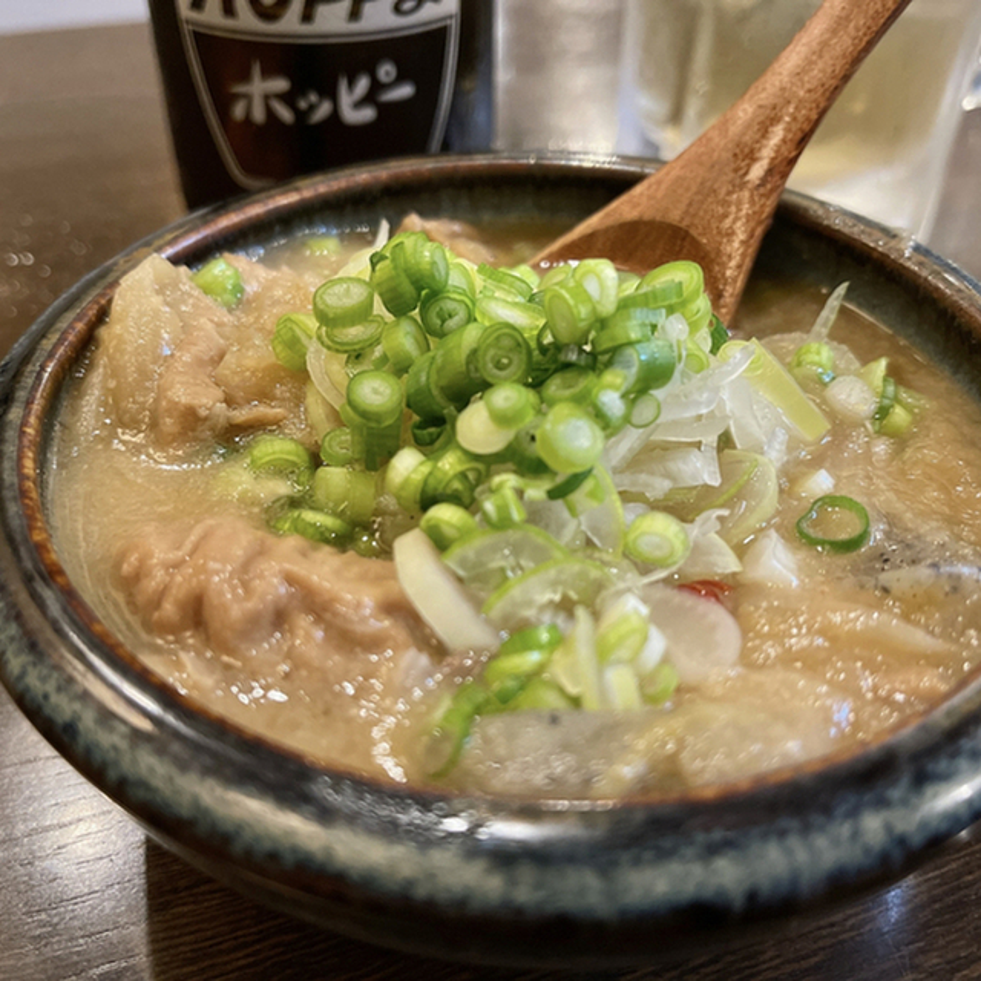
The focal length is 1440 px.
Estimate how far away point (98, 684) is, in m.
0.169
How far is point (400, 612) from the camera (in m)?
0.197
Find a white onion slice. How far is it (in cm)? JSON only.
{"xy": [440, 595], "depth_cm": 19.5}
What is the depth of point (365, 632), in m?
0.194
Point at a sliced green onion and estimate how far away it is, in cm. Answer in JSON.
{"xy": [546, 592], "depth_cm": 19.4}
